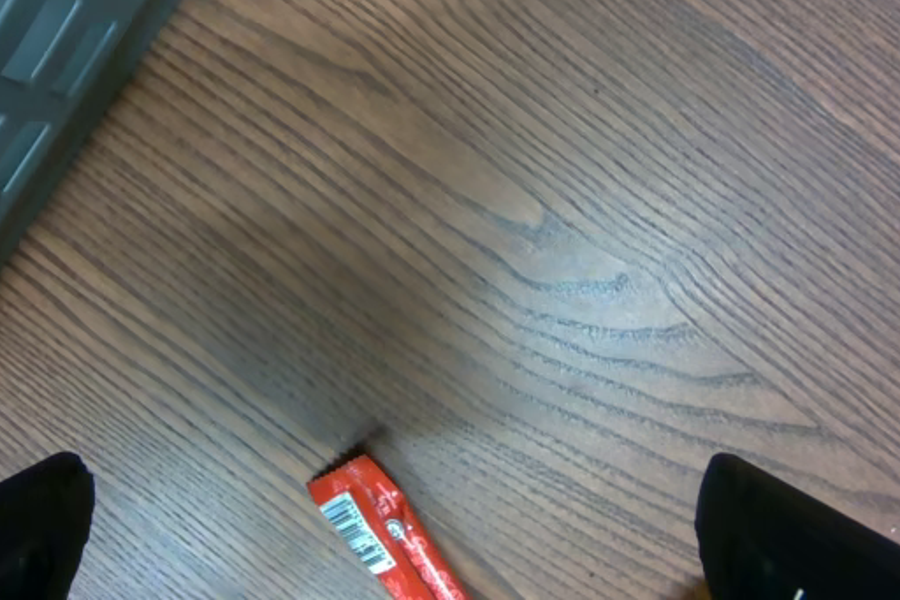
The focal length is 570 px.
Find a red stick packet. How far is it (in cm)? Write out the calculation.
Position in the image: (359, 497)
Endpoints: (363, 560), (416, 517)
Span in the image = √((416 − 363)² + (560 − 517)²) = 68 px
Real span ≈ 2.6 cm
Depth = focal length × real span ÷ span in the image = 570 × 2.6 ÷ 68 = 21.8 cm
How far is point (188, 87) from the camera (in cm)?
21.7
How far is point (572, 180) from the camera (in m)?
0.216
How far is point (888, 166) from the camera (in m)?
0.211
